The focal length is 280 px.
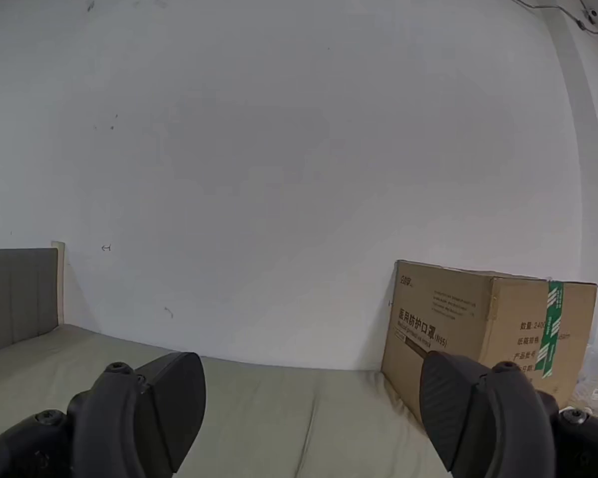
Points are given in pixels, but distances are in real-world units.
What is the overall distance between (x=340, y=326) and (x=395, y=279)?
0.307 m

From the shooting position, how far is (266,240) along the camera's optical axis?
1.130 meters

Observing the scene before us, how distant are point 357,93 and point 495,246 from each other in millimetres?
1009

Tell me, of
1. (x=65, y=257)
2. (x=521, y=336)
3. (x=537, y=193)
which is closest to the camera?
(x=521, y=336)

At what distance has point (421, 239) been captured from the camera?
1173 mm

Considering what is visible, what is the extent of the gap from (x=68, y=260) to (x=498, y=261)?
210.5 cm

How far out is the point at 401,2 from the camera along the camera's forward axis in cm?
118.8

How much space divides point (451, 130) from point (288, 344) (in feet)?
4.099

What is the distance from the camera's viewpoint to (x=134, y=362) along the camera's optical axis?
883 millimetres

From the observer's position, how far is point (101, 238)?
107.2 centimetres

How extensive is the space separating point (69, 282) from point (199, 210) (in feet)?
2.498

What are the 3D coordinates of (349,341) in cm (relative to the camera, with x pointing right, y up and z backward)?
(21.3, -44.1, -114.9)

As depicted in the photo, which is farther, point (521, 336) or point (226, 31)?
point (226, 31)

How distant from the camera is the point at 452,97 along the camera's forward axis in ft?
3.913

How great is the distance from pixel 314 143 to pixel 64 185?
1219mm

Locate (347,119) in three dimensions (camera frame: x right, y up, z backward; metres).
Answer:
(0.211, 0.523, -1.159)

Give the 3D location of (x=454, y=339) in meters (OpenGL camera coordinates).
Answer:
(0.422, -0.276, -0.666)

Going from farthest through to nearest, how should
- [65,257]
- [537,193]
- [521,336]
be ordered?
[537,193], [65,257], [521,336]

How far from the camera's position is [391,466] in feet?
1.688

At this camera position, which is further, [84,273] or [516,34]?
[516,34]

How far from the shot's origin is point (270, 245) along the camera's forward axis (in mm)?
1131

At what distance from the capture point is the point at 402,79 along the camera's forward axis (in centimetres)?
117.7

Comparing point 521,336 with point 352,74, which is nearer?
point 521,336
